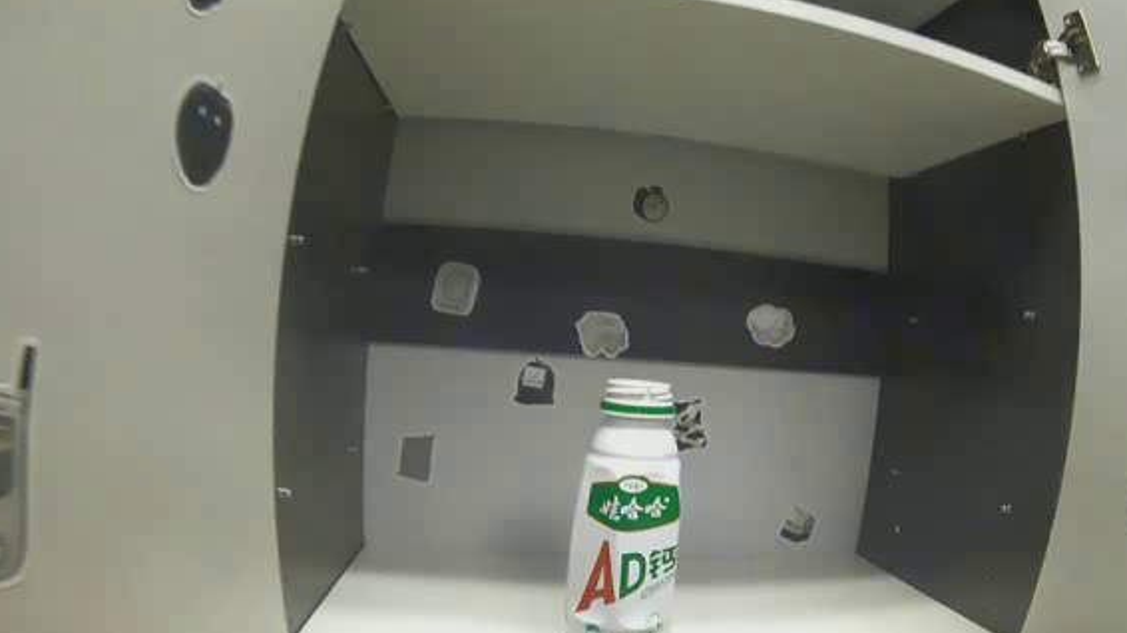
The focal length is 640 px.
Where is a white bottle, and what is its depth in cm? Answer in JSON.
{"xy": [622, 544], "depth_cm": 29.9}
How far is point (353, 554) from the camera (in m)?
0.497
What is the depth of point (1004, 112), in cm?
36.0
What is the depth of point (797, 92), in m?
0.412
